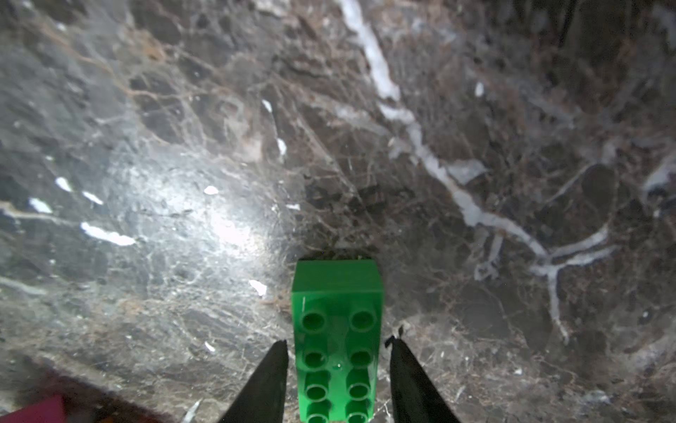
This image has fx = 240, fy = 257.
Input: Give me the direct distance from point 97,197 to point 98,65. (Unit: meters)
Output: Around 0.041 meters, point to point.
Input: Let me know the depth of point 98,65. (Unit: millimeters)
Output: Around 70 millimeters.
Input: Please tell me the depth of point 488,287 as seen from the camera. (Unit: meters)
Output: The depth is 0.104 meters.
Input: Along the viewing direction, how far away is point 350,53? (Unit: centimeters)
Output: Somewhere near 7.2 centimeters.
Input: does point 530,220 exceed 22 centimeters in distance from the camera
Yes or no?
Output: No
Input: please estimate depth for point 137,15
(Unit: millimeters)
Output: Around 67 millimeters.
